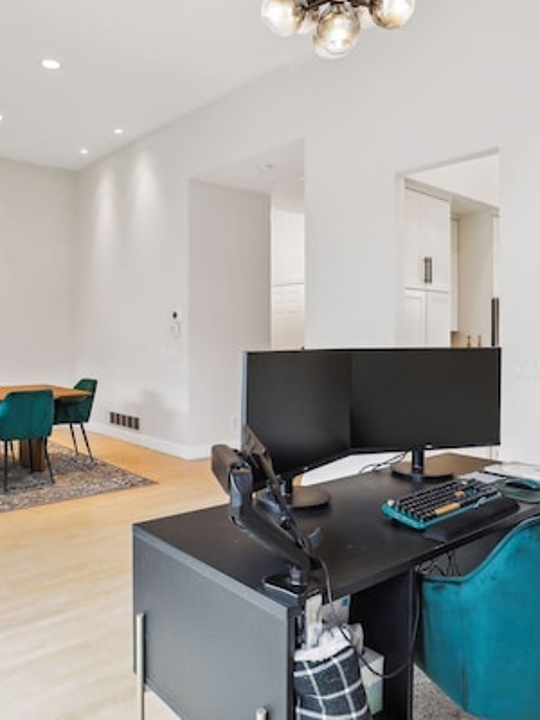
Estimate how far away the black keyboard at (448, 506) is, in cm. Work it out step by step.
Endpoints: (391, 520), (494, 486)
True size ≈ 32.8 cm
Apparent size = sqrt((494 - 391)^2 + (520 - 486)^2) = 108 px
Focal length ≈ 570 px
Depth = focal length * true size / apparent size = 570 * 32.8 / 108 = 173.1 cm
